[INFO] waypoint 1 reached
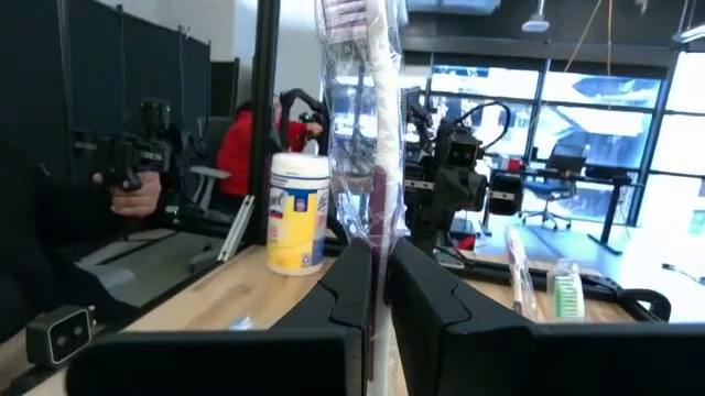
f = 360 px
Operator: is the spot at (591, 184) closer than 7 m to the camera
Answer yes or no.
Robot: yes
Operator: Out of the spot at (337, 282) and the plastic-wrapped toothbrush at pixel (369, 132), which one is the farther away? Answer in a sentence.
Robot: It's the plastic-wrapped toothbrush at pixel (369, 132).
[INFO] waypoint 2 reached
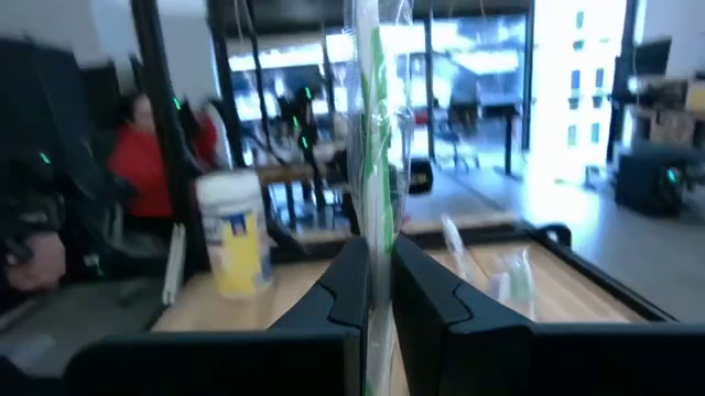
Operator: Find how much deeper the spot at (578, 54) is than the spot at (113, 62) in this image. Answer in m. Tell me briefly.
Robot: Close to 1.13 m.
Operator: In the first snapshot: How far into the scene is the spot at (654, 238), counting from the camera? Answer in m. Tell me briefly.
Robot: Approximately 4.11 m.
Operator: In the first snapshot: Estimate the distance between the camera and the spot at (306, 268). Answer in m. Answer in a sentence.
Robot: Its depth is about 0.64 m.
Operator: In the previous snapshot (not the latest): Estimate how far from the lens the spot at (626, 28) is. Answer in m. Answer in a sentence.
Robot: The camera is 3.97 m from the spot at (626, 28).
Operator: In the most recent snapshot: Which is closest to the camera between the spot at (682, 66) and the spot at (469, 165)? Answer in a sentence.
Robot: That's the spot at (682, 66).
